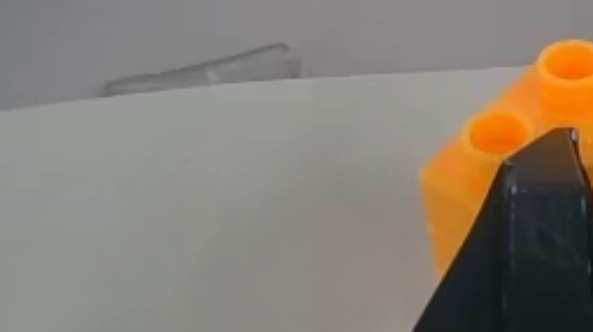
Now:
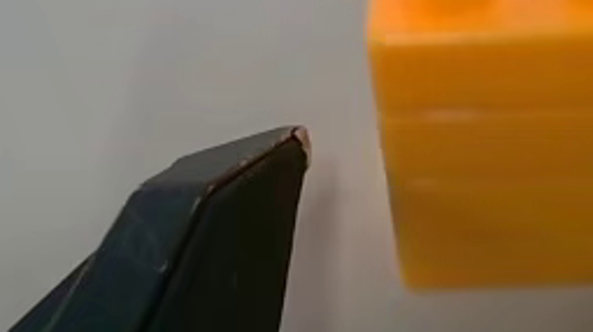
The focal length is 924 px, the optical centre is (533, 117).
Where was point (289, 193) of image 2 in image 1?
on the gripper
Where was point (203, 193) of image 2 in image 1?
on the gripper
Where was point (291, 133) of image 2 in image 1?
on the gripper
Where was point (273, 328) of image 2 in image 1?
on the gripper
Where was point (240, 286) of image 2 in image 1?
on the gripper
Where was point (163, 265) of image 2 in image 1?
on the gripper
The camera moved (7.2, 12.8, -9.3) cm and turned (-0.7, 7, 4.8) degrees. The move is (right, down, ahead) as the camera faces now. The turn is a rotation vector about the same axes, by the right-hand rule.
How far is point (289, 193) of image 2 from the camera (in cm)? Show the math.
In image 1: it moves with the camera, so can't triangulate
Depth by eye: about 9.8 cm
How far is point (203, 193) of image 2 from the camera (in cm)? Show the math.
In image 1: it moves with the camera, so can't triangulate
Depth by eye: about 7.6 cm
